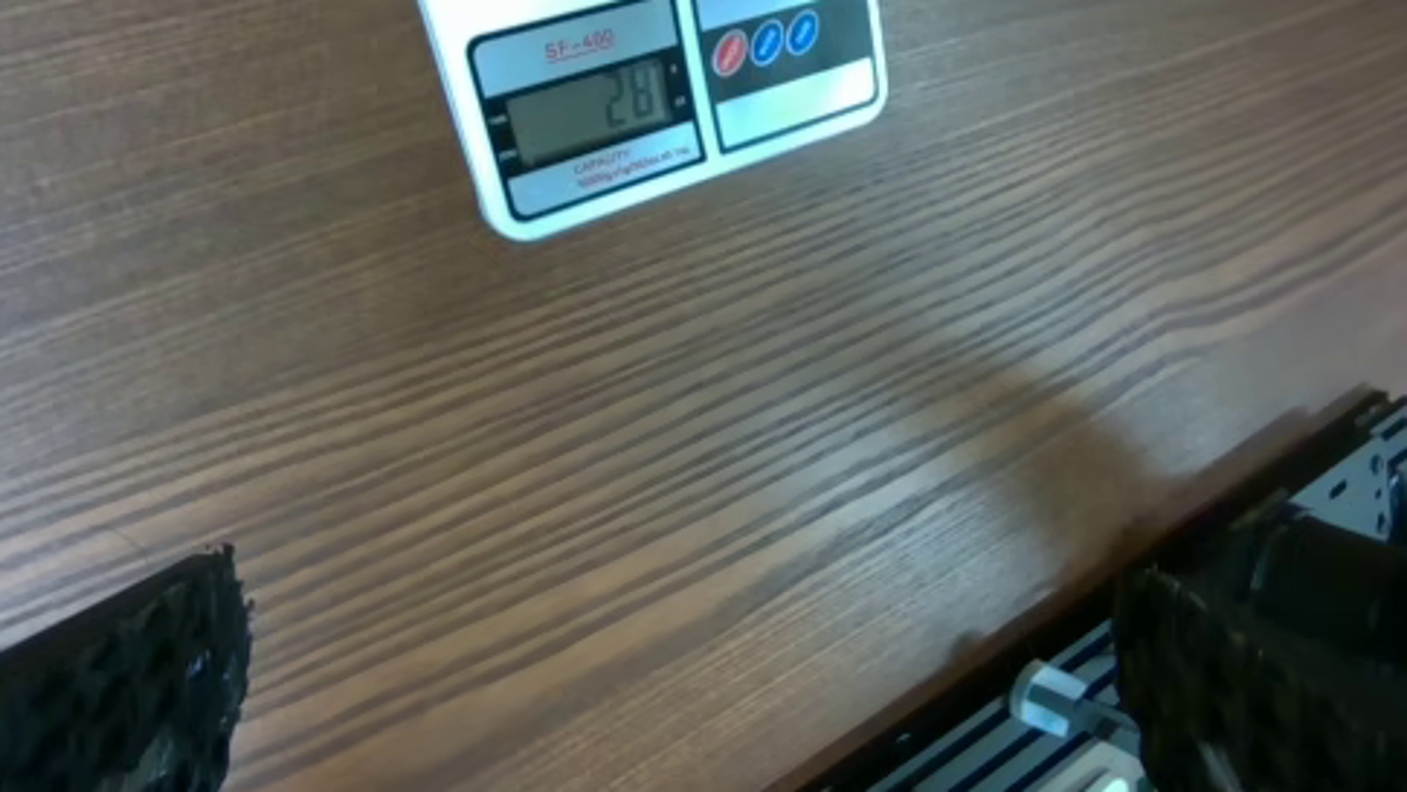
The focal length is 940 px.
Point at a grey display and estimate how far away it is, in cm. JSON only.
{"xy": [601, 105], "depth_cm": 28.6}
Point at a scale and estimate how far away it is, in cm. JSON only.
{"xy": [654, 30], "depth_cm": 28.8}
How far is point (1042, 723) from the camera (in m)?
0.401
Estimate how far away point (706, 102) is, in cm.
30.3
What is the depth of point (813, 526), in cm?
36.5
